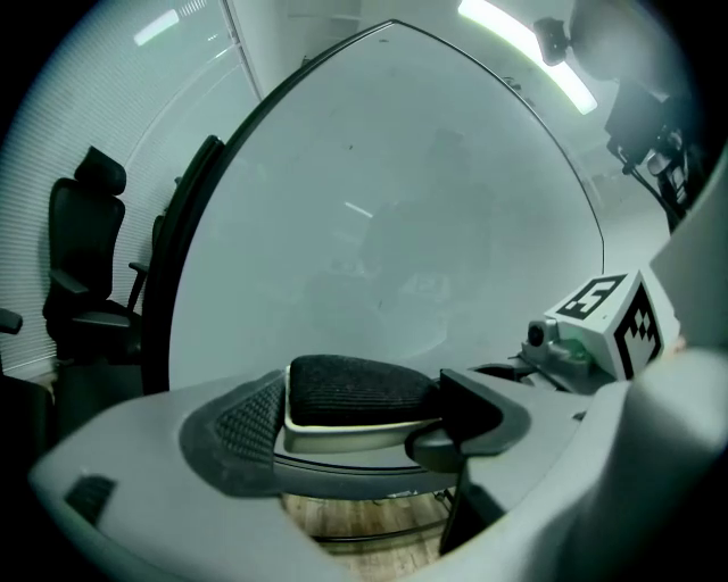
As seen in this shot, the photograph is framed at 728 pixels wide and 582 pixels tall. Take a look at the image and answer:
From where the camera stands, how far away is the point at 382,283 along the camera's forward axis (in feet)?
0.52

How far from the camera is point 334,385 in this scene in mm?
85

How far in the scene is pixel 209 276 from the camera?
0.13 meters

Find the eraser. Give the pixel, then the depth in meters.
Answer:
[357,391], 0.084 meters

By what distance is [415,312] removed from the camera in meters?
0.17

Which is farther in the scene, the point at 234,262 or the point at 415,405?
the point at 234,262

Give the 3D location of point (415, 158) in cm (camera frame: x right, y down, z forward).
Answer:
(5.4, -13.7, 14.8)

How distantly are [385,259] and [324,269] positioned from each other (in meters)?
0.06

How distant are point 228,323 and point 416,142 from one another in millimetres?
264

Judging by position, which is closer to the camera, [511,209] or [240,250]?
[240,250]

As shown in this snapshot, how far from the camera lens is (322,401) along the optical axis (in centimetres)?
7.8

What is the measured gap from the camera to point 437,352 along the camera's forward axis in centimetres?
18.0

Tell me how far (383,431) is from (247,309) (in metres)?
0.14

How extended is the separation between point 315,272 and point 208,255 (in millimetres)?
105

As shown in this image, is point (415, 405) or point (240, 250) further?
point (240, 250)

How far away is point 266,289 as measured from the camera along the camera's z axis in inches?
5.51

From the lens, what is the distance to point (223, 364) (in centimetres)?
13.8

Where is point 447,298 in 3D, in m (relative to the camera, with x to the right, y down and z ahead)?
(0.090, 0.008, 0.172)
